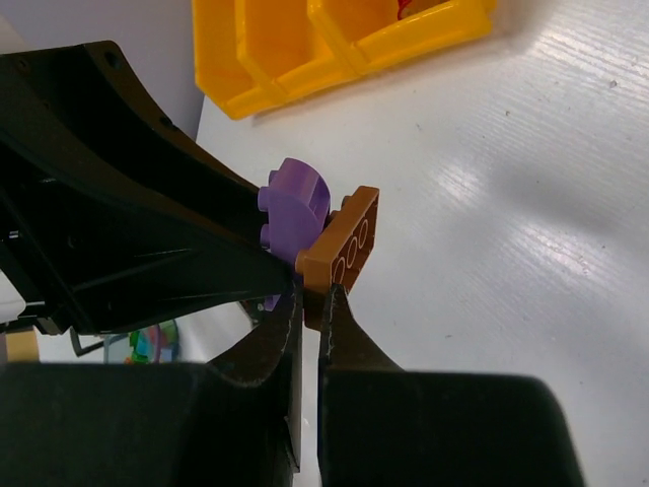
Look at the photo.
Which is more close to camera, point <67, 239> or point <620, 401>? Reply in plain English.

The closer one is point <67, 239>.

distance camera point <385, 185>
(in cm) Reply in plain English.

Somewhere near 37.2 centimetres.

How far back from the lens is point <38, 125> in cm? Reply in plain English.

Depth: 12.2 centimetres.

